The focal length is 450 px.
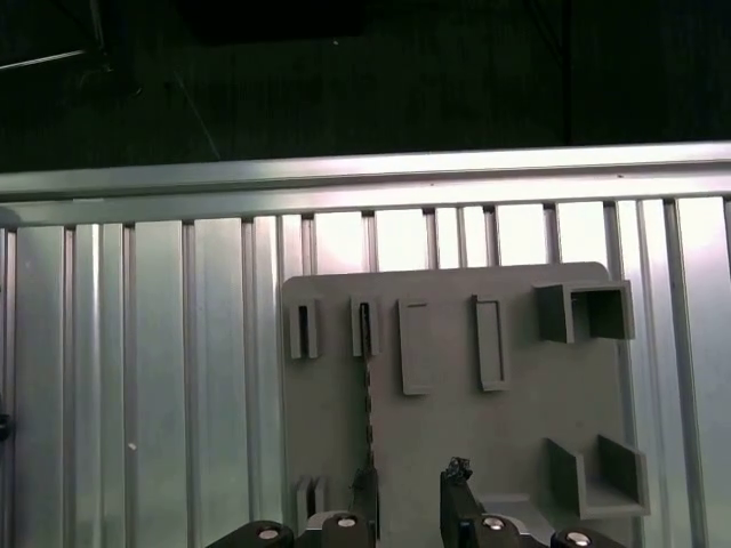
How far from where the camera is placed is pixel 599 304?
270 mm

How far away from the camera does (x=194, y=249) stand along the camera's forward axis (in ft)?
0.95

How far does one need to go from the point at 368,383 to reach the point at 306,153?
865mm

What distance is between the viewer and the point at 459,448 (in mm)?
280

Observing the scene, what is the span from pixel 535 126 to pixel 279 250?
965 mm

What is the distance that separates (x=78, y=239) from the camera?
288 mm

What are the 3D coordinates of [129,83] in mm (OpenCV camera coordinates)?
(-546, -458, 1046)

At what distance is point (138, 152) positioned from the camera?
1.04 meters

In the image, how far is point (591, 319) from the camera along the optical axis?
0.921ft

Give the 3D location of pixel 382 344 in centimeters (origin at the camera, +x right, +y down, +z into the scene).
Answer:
(1.1, 3.9, 27.8)

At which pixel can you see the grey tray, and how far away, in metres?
[503, 422], 0.281 metres

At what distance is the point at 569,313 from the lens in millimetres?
246

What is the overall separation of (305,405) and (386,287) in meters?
0.09

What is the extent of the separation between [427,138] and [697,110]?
2.180 feet

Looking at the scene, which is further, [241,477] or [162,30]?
[162,30]

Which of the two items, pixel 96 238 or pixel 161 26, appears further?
pixel 161 26

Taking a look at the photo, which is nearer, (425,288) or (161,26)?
(425,288)

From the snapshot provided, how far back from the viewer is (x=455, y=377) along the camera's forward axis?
281 millimetres
